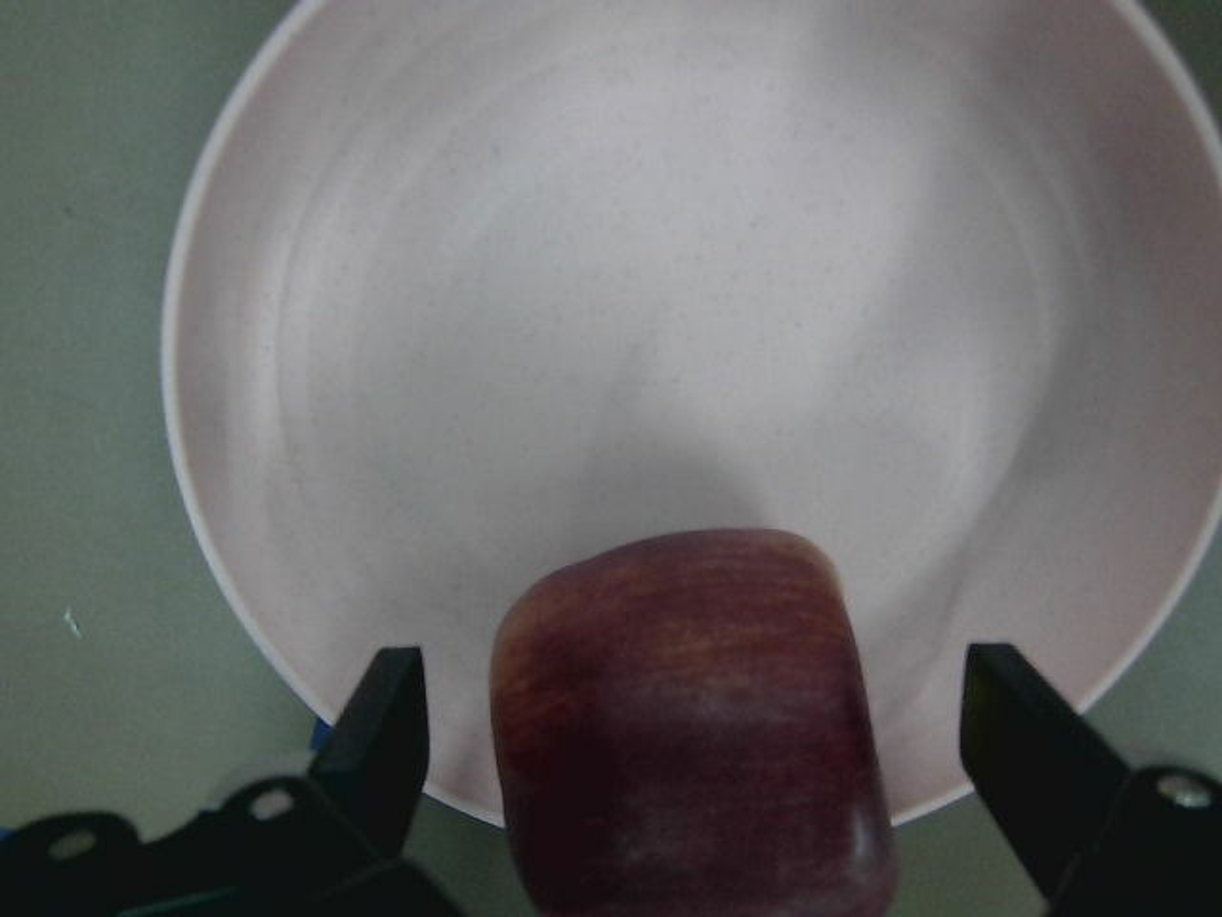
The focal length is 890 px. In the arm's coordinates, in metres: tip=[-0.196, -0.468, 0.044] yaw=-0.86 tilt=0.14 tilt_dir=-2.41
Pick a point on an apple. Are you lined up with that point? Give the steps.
Apple: pixel (690, 763)
Where the gripper would land: (690, 672)
Offset right in the image ≈ -0.002 m
Offset up in the image ≈ 0.004 m
Image right, in the arm's axes = (cos(yaw), sin(yaw)) = (cos(-0.86), sin(-0.86)) = (0.652, -0.758)
Image up, in the arm's axes = (-sin(yaw), cos(yaw)) = (0.758, 0.652)
Move = offset right * image right + offset up * image up = -0.002 * (0.652, -0.758) + 0.004 * (0.758, 0.652) = (0.002, 0.004) m
New position = tip + move = (-0.196, -0.468) + (0.002, 0.004) = (-0.194, -0.464) m
Length of the move = sqrt(0.002^2 + 0.004^2) = 0.004 m
Lined up (within 0.02 m)? 0.004 < 0.02, so yes
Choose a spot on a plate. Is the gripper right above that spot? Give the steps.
Plate: pixel (548, 281)
Where the gripper would land: (690, 672)
Offset right in the image ≈ -0.026 m
Offset up in the image ≈ 0.063 m
Image right, in the arm's axes = (cos(yaw), sin(yaw)) = (cos(-0.86), sin(-0.86)) = (0.652, -0.758)
Image up, in the arm's axes = (-sin(yaw), cos(yaw)) = (0.758, 0.652)
Move = offset right * image right + offset up * image up = -0.026 * (0.652, -0.758) + 0.063 * (0.758, 0.652) = (0.031, 0.061) m
New position = tip + move = (-0.196, -0.468) + (0.031, 0.061) = (-0.165, -0.407) m
Length of the move = sqrt(0.031^2 + 0.061^2) = 0.068 m
Lined up (within 0.02 m)? 0.068 >= 0.02, so no
